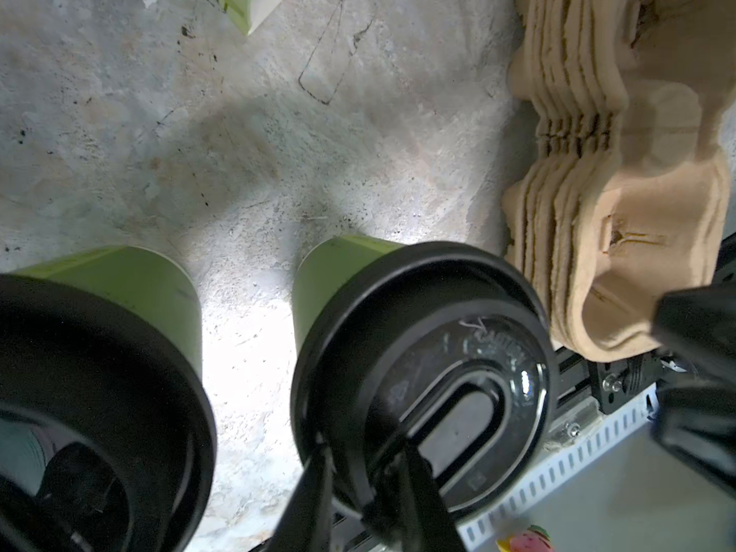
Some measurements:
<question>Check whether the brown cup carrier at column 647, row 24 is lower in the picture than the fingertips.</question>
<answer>no</answer>
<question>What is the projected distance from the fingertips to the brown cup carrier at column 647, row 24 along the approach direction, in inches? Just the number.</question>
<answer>6</answer>
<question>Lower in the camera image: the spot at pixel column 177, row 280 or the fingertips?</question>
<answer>the fingertips</answer>
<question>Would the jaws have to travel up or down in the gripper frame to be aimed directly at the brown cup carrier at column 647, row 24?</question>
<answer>up</answer>
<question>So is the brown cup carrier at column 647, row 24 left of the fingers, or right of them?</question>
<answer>right</answer>
